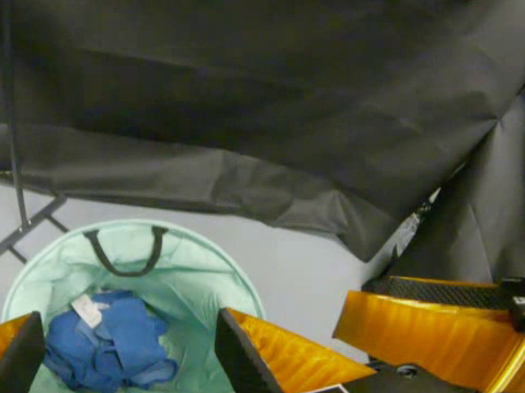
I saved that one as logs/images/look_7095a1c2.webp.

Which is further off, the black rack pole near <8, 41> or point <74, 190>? point <74, 190>
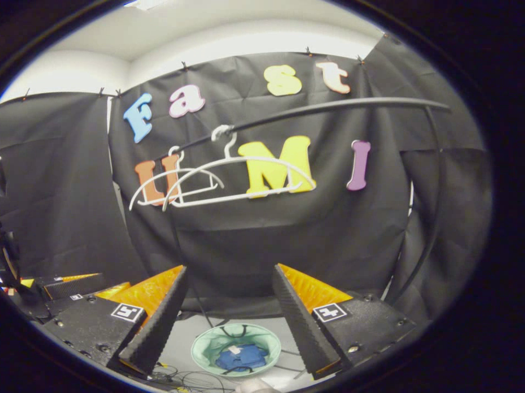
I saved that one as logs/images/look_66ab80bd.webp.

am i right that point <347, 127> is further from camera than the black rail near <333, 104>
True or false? true
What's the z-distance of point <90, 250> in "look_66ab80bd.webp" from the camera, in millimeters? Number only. 653
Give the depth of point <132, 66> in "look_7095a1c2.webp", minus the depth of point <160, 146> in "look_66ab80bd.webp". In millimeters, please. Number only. -187
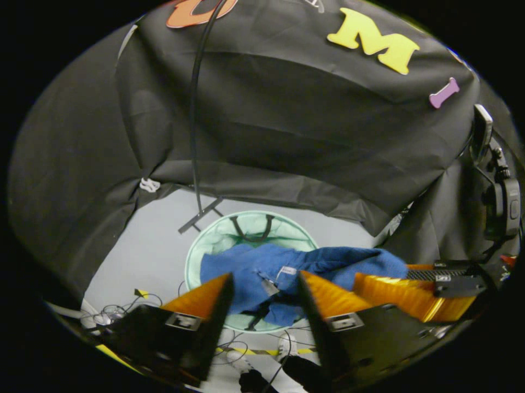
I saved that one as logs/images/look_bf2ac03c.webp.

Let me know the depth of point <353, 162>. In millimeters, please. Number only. 667
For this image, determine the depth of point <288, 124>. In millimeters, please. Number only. 575
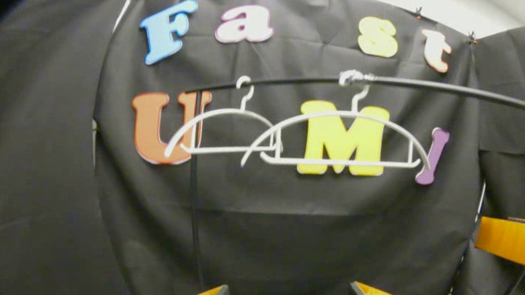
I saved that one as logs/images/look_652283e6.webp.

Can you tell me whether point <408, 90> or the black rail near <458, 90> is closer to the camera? black rail near <458, 90>
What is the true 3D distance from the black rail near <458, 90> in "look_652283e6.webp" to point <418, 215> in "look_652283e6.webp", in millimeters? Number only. 678
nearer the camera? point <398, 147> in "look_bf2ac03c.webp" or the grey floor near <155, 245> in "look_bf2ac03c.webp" point <398, 147> in "look_bf2ac03c.webp"
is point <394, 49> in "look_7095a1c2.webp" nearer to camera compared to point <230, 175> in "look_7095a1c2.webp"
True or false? true
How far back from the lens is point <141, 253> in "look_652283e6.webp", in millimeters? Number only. 766
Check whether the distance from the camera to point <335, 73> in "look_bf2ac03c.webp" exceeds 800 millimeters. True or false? false
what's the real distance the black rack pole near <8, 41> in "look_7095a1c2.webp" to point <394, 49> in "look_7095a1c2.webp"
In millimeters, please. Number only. 702
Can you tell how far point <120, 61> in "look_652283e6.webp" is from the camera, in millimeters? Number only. 769
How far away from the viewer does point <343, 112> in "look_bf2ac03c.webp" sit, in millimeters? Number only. 489
